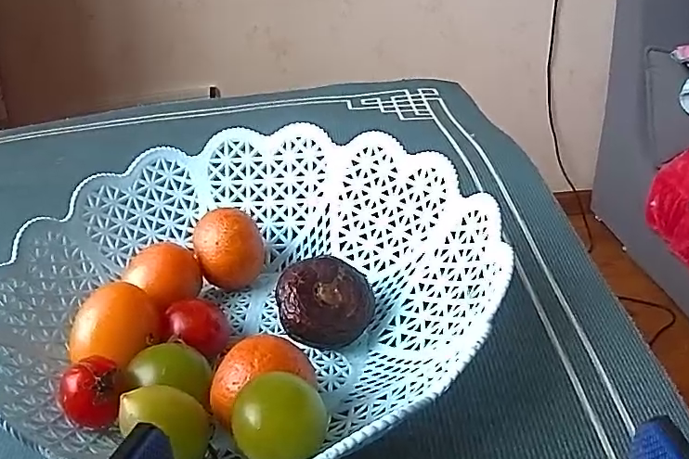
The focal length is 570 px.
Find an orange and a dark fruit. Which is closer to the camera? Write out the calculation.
Orange: at (266, 351), depth ≈ 18.9 cm
Dark fruit: at (322, 297), depth ≈ 23.0 cm
Comparison: 18.9 < 23.0
Closer to the camera: orange
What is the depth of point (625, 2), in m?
1.441
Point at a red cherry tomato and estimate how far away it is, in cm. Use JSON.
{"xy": [90, 388], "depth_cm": 17.3}
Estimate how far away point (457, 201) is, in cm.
25.1
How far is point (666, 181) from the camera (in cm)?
138.1
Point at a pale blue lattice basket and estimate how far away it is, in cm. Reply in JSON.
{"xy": [389, 209], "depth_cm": 28.1}
